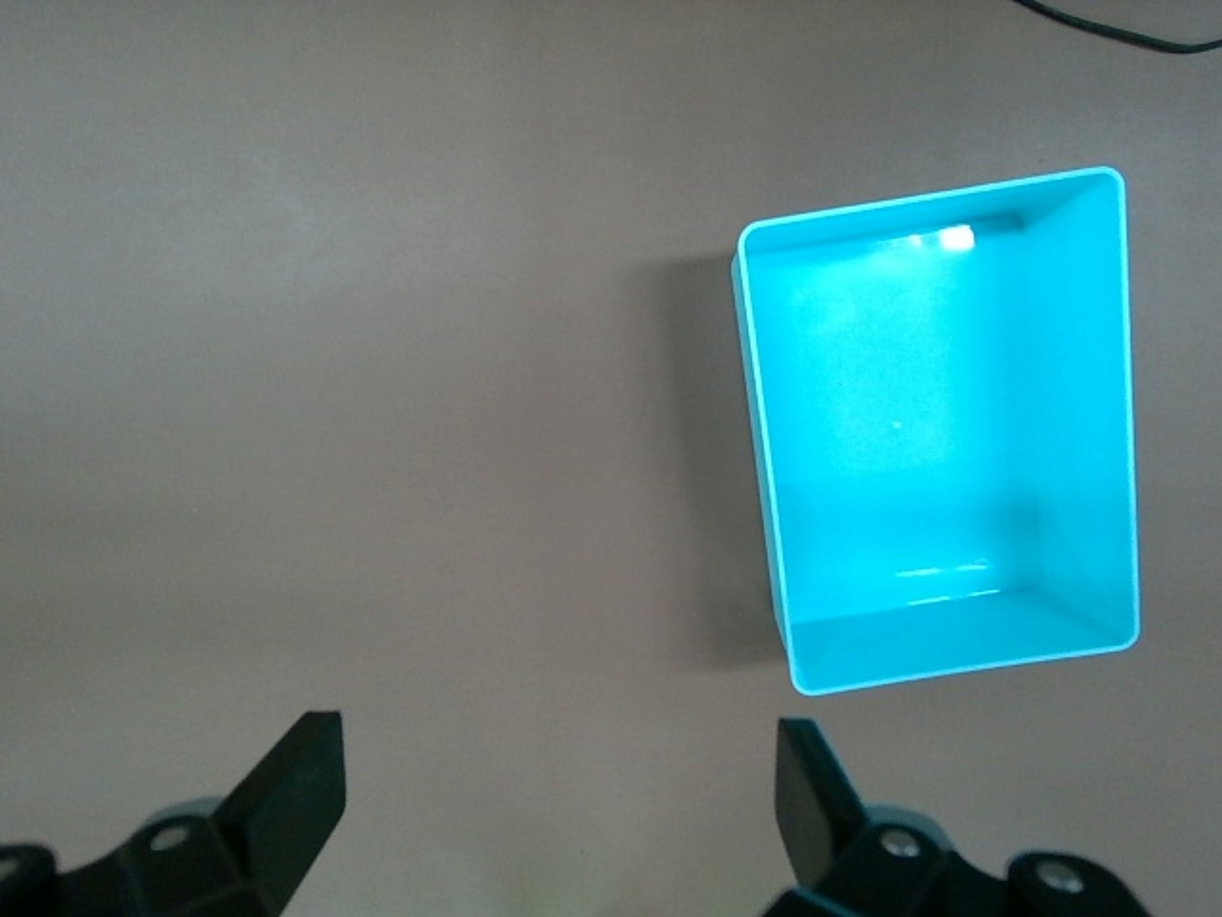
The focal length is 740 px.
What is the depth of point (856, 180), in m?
0.55
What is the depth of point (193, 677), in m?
0.62
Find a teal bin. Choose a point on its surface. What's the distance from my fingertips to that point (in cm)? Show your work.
Where the fingertips would meet: pixel (567, 730), depth ≈ 16.4 cm
Teal bin: pixel (936, 339), depth ≈ 56.8 cm
Ahead = object depth - fingertip depth = 56.8 - 16.4 = 40.4 cm
Right of the fingertips ≈ 25.9 cm
Down from the fingertips ≈ -15.4 cm
Total distance = sqrt(ahead^2 + right^2 + down^2) = sqrt(40.4^2 + 25.9^2 + (-15.4)^2) = 50.4 cm
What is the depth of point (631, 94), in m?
0.54
